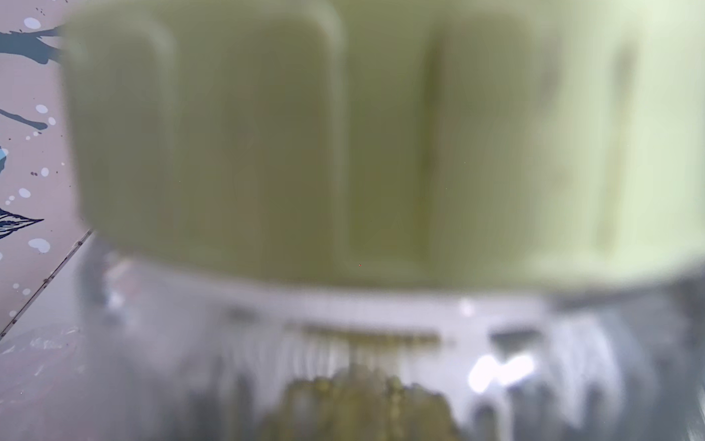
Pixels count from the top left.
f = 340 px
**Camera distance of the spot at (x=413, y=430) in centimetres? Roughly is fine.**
18 centimetres.

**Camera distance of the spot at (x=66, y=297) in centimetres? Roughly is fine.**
50 centimetres.

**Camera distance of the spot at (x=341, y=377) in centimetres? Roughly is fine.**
14 centimetres.

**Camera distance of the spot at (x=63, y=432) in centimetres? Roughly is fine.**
17 centimetres.

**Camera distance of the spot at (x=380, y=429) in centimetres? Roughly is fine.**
18 centimetres.

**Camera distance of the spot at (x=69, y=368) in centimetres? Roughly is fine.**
18 centimetres.

